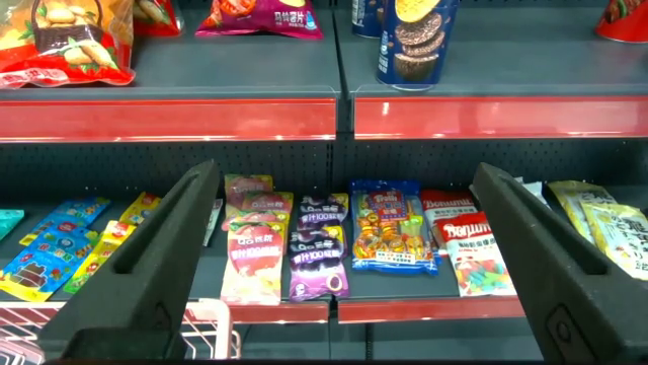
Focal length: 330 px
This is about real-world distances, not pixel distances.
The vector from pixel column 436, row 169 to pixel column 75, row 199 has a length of 84 centimetres.
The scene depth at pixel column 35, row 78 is 32 centimetres.
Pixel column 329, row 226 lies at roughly 70 centimetres from the camera.
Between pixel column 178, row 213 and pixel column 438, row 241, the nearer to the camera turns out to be pixel column 178, row 213.
